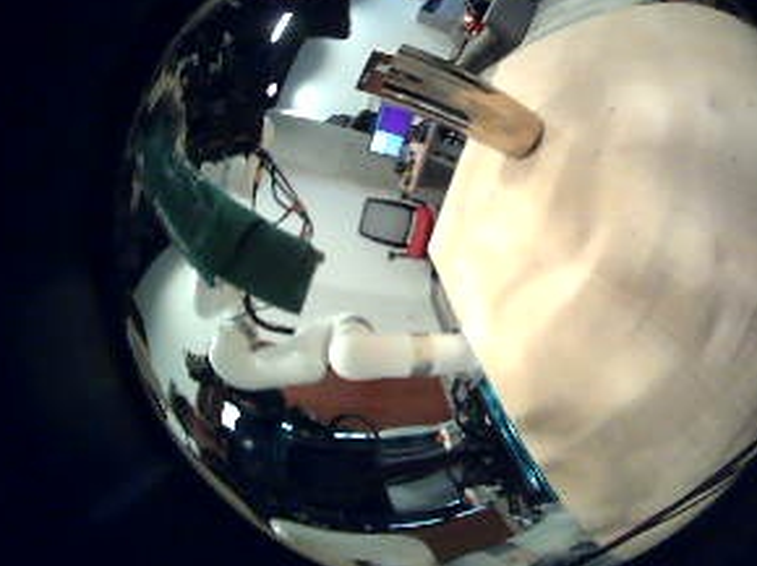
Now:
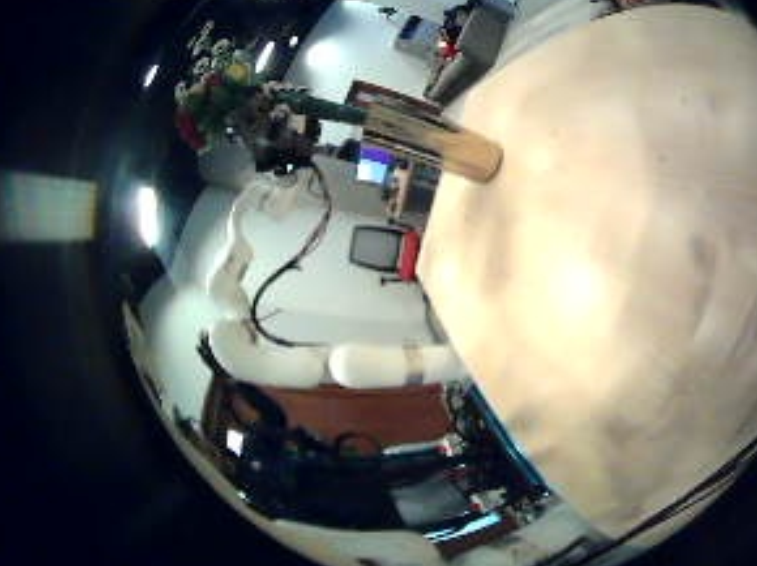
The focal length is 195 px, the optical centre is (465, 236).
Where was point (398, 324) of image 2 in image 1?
[402, 300]
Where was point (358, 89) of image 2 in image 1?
[378, 60]
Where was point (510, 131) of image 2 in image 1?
[550, 104]
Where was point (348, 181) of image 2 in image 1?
[362, 152]
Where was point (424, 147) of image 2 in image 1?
[453, 108]
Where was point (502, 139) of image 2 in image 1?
[542, 111]
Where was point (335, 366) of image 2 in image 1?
[336, 358]
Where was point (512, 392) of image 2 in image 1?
[532, 399]
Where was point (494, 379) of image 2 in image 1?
[511, 381]
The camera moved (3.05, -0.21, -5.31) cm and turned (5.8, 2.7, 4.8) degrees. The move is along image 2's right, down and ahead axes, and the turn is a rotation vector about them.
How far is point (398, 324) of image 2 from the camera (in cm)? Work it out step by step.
Match in image 1: (402, 300)
Lens distortion: too large to triangulate
Depth ≈ 201.2 cm
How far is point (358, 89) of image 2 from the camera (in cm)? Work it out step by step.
Match in image 1: (378, 60)
Lens distortion: too large to triangulate
Depth ≈ 303.5 cm
